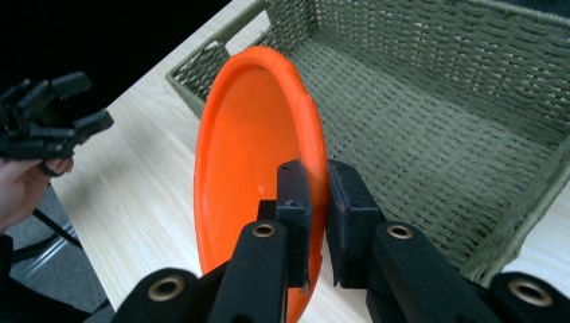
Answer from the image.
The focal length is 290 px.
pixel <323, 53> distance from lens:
0.47 m
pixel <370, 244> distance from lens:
0.07 m
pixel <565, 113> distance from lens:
0.31 m
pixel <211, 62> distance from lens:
0.39 m
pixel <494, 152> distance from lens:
0.33 m
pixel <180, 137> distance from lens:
0.47 m
